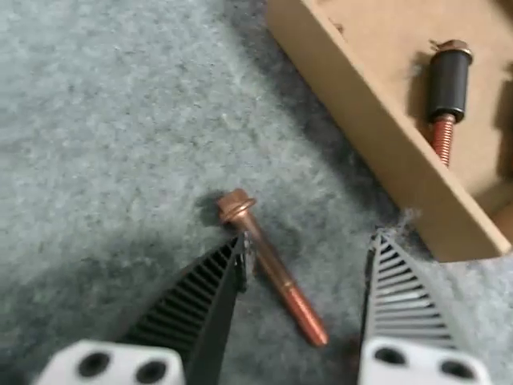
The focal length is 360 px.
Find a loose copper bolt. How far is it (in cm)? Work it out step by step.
Position in the image: (269, 261)
Endpoints: (228, 192), (311, 343)
Apparent size = sqrt((311 - 228)^2 + (343 - 192)^2) = 172 px
True size: about 7.2 cm
Depth = focal length * true size / apparent size = 360 * 7.2 / 172 = 15.1 cm
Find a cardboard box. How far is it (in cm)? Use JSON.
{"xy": [377, 135], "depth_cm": 15.7}
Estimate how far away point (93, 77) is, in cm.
16.7
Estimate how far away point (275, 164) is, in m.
0.17
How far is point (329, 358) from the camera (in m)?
0.15
